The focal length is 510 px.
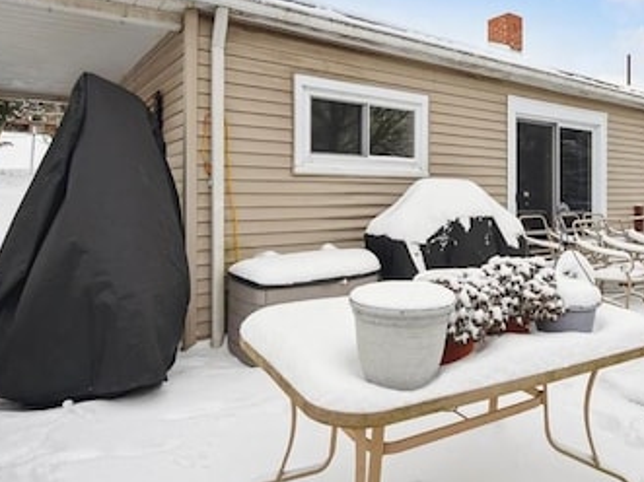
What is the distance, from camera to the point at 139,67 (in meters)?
5.95

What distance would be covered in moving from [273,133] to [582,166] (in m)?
4.94

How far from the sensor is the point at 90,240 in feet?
11.1

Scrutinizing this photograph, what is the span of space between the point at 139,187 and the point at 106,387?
1.26 meters

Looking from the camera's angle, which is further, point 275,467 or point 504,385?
point 275,467

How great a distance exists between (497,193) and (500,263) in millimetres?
4534

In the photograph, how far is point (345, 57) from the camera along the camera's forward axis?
4.88 metres

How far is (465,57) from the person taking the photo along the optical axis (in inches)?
208

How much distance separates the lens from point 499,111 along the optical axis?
5.97 meters

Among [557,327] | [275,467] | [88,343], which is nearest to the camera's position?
[557,327]

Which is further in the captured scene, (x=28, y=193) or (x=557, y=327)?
(x=28, y=193)

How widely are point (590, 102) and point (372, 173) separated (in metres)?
4.03

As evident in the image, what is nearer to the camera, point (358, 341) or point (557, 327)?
point (358, 341)

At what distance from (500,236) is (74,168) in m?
3.54

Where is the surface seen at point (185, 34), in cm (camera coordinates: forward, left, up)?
(419, 104, 165)

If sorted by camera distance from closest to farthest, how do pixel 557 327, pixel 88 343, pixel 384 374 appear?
pixel 384 374
pixel 557 327
pixel 88 343

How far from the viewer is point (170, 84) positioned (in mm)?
4896

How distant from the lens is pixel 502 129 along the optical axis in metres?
6.01

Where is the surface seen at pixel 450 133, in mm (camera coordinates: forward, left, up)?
(5624, -1491, 1234)

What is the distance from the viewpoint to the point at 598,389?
2.97 m

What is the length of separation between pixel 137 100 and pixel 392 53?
2413mm

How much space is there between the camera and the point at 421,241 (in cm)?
444

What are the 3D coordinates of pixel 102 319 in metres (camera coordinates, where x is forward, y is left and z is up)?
(3.33, 1.25, -0.45)
